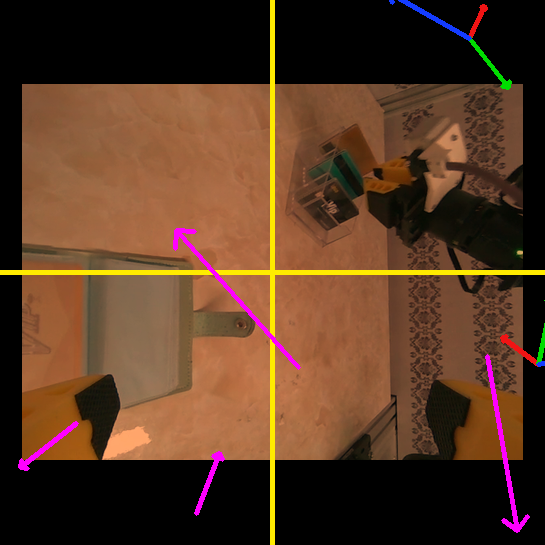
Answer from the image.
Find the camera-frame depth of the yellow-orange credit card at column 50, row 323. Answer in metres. ~0.175 m.
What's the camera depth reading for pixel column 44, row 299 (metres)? ~0.174 m.
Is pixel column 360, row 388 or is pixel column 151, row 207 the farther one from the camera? Pixel column 360, row 388.
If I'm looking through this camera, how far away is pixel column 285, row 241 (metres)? ~0.394 m.
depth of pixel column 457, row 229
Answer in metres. ~0.326 m.
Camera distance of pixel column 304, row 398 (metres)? ~0.413 m.
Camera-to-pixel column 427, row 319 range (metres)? ~0.736 m.
